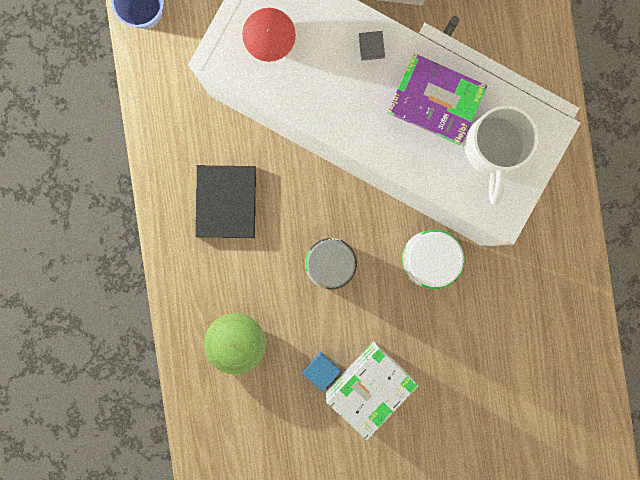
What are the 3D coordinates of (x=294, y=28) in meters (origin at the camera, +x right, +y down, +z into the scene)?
(-0.029, -0.237, 1.740)

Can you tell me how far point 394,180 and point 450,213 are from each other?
75 mm

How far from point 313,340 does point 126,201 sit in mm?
790

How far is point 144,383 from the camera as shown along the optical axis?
8.948 ft

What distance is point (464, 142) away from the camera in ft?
5.82

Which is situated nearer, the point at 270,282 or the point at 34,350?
the point at 270,282

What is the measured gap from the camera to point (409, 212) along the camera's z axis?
204.5 centimetres

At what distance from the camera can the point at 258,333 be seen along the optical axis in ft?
6.52

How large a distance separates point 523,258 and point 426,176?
323mm

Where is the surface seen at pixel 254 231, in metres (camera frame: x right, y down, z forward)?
(-0.086, -0.011, 2.028)

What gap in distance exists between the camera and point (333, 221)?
204.4cm

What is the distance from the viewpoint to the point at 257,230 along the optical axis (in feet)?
6.71

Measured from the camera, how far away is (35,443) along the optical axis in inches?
107.32

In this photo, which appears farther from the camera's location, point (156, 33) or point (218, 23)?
point (156, 33)

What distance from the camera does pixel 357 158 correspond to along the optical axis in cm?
177.3

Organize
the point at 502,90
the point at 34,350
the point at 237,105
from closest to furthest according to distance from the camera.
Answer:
1. the point at 502,90
2. the point at 237,105
3. the point at 34,350

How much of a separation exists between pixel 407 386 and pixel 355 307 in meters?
0.19
